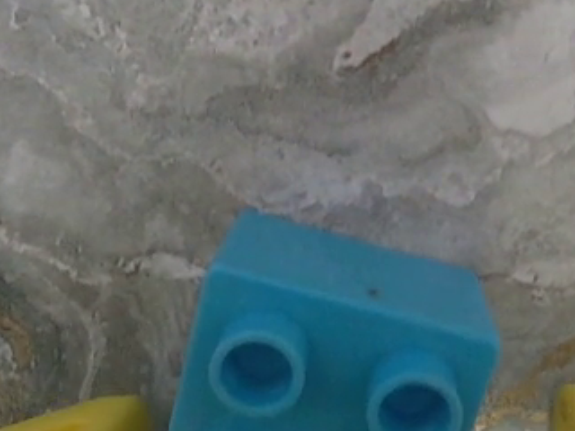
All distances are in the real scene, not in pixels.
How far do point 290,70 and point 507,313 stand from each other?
0.042 meters

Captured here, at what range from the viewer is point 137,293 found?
96 millimetres

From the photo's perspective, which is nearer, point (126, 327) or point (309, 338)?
point (309, 338)

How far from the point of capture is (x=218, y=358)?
7.3cm

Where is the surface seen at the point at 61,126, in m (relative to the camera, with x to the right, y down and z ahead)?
(-0.028, -0.011, 0.090)

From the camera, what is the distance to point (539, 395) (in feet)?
0.308

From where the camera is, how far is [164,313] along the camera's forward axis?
0.316ft

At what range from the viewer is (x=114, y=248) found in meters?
0.094

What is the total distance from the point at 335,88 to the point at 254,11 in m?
0.013

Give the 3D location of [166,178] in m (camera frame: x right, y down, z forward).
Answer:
(-0.015, -0.005, 0.091)

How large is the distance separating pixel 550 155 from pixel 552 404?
0.113 feet

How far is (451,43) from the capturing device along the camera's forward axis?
81 millimetres

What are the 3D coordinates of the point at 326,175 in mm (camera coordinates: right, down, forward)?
(5, -5, 88)

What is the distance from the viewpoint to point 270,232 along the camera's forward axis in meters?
0.086

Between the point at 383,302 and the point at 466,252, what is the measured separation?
1.9 centimetres

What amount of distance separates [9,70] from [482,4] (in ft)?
0.192

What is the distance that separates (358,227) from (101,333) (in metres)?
0.038

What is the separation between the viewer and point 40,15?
3.38 inches

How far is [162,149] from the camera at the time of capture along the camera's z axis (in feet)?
0.293
